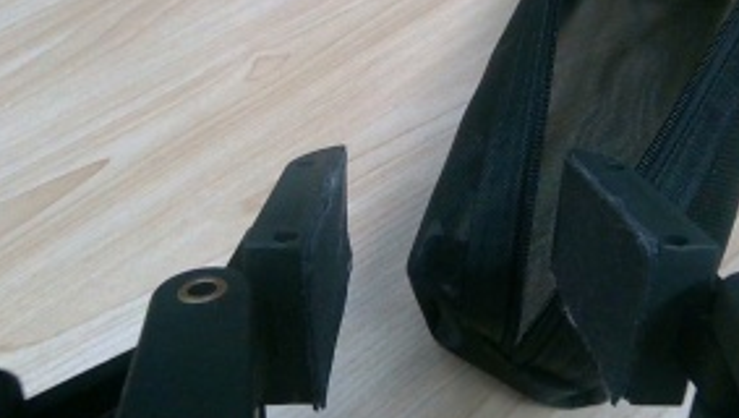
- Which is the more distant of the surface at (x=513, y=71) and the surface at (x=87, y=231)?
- the surface at (x=87, y=231)
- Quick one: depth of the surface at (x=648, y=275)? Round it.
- 7 cm
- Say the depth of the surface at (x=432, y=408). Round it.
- 17 cm
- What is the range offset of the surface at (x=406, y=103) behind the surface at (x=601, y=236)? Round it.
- 14 cm
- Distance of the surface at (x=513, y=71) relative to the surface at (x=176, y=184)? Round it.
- 14 cm
